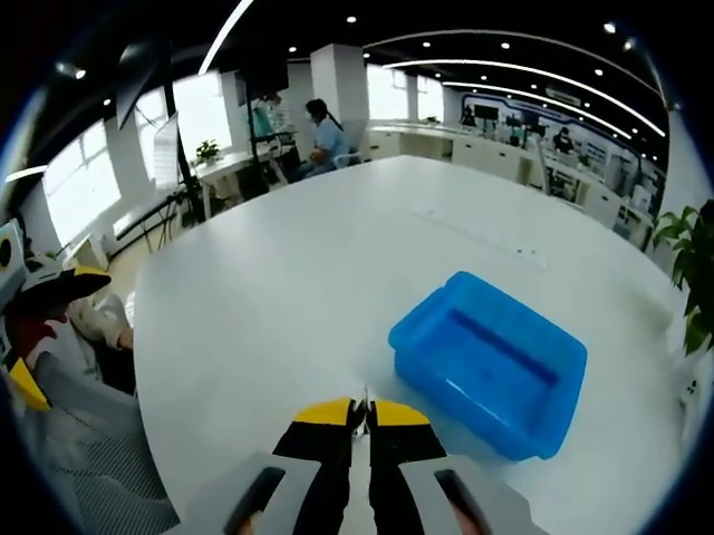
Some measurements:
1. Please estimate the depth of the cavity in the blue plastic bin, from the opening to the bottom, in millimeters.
50
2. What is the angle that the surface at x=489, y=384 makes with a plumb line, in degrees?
89
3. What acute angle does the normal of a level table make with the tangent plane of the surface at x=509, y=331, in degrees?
13
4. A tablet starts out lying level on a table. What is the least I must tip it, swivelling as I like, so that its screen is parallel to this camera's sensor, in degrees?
53
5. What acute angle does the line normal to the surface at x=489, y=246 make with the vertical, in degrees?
0
